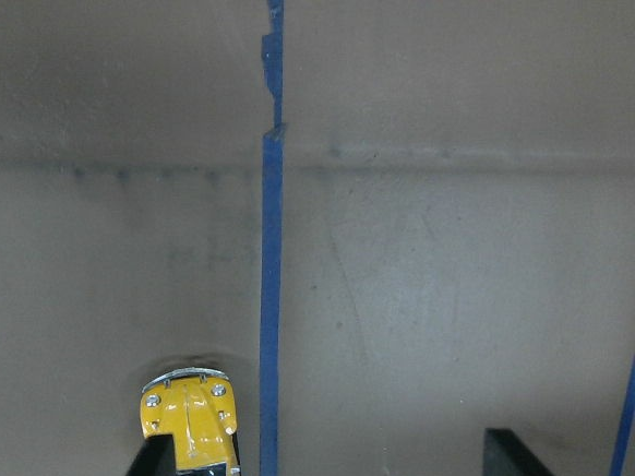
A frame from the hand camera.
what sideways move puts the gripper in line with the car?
6 centimeters left
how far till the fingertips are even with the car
9 centimeters
